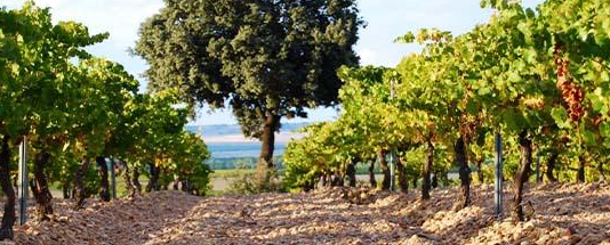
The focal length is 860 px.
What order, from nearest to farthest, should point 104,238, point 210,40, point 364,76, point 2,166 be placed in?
point 2,166 → point 104,238 → point 364,76 → point 210,40

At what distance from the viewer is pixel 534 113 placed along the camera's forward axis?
11292 mm

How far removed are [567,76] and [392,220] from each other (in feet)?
41.1

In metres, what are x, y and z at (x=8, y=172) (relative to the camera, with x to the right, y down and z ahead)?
(-5.69, 0.97, 16.20)

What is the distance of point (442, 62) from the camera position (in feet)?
64.1

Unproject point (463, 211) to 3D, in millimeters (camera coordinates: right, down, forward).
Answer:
(3591, 2025, 19657)

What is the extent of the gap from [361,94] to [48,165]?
46.7 ft

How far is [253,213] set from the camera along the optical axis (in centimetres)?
2630

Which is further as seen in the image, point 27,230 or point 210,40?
point 210,40

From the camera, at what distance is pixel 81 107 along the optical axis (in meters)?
19.8

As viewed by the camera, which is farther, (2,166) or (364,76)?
(364,76)

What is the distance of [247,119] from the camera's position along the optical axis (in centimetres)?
5146

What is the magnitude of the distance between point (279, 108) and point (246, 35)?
4.87 meters

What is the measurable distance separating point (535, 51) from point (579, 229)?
6.24 m

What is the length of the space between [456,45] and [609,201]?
7.40 metres

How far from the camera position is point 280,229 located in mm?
19556

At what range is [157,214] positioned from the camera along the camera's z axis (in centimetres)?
2715

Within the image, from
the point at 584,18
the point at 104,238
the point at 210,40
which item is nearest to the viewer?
the point at 584,18

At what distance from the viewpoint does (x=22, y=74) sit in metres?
15.1

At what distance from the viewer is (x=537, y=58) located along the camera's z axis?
33.3ft

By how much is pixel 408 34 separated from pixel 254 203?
1313 centimetres

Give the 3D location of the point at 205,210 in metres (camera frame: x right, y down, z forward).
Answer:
(-3.33, 2.93, 28.37)

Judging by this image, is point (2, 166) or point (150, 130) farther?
point (150, 130)
